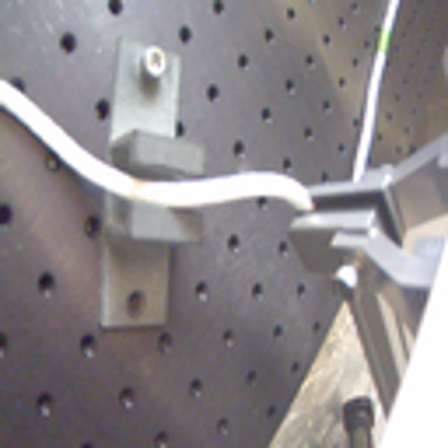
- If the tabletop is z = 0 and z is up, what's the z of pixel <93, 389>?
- 0.0 cm
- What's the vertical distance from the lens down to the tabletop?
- 14.2 cm
